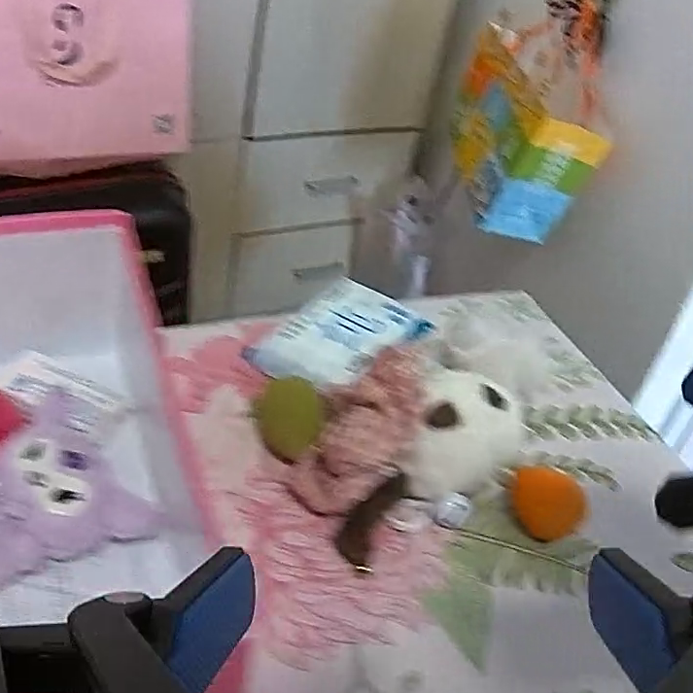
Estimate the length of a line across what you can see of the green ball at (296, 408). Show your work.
Real span ~ 4.5 cm
Opposite edges: (261, 439), (318, 391)
Span in pixels = sqrt((318 - 261)**2 + (439 - 391)**2) = 75 px
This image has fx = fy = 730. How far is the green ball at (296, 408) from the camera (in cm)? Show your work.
Depth = focal length * real span / span in pixels = 730 * 4.5 / 75 = 43.8 cm
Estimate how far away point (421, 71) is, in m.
1.189
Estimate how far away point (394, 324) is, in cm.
52.5
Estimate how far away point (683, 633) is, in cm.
10.1
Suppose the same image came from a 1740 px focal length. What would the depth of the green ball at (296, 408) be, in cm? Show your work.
Depth = focal length * real span / span in pixels = 1740 * 4.5 / 75 = 104.4 cm
